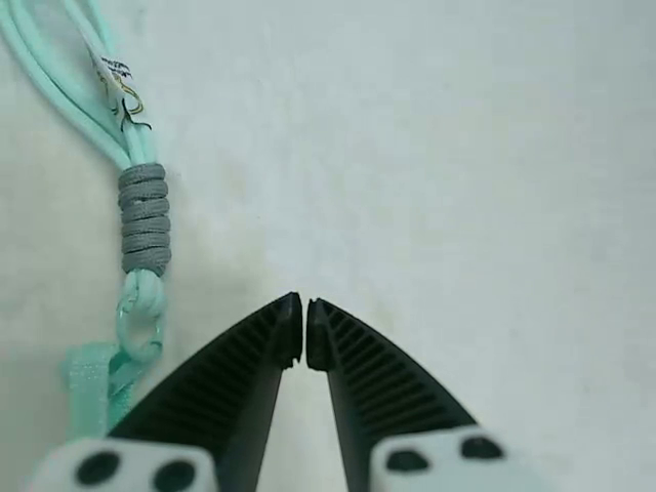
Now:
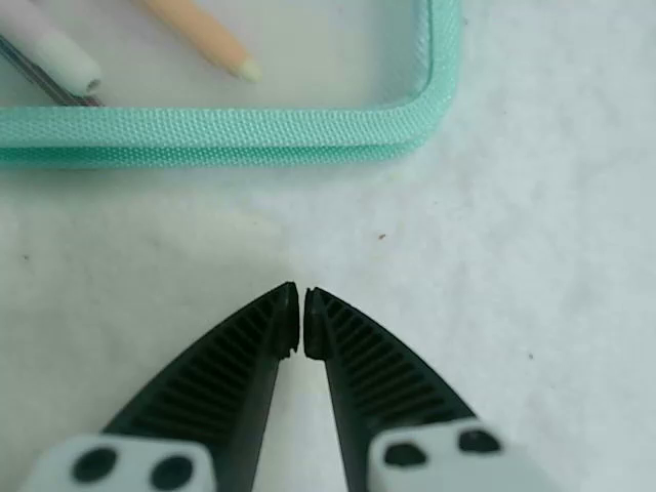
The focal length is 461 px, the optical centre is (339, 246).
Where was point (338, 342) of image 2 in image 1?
on the gripper
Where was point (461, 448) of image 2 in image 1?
on the gripper
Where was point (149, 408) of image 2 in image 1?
on the gripper
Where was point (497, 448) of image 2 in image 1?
on the gripper
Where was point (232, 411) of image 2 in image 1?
on the gripper
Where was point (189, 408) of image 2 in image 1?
on the gripper
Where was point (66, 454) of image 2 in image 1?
on the gripper
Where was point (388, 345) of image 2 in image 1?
on the gripper
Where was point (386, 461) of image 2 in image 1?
on the gripper
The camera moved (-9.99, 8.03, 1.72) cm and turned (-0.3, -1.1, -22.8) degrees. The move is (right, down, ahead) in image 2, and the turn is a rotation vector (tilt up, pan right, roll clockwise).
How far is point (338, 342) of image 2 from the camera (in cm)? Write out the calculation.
In image 1: it moves with the camera, so can't triangulate
Depth ≈ 11.2 cm
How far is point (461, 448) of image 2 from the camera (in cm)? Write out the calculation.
In image 1: it moves with the camera, so can't triangulate
Depth ≈ 7.8 cm
